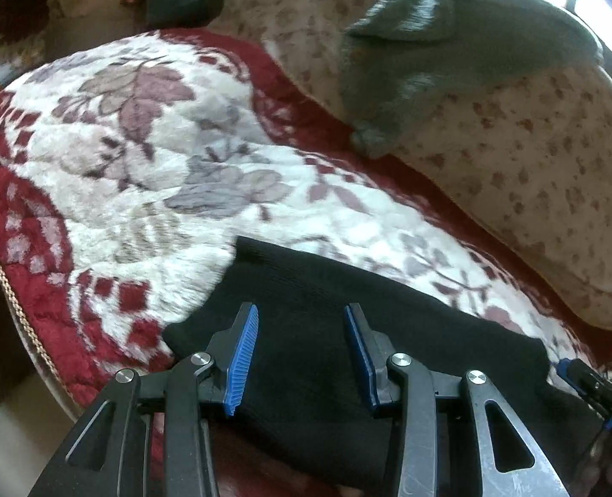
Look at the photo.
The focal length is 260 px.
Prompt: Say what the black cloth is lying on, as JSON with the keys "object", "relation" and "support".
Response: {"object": "black cloth", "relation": "on", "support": "floral sofa cover"}

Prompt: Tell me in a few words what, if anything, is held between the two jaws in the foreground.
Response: Nothing is held

Prompt: In this picture, how far from the camera is the grey garment seen at (452, 53)? Use cm.
Response: 30.2

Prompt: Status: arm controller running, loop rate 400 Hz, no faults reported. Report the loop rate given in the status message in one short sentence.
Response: The loop rate is 400 Hz.

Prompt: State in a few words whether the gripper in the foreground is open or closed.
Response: It is open

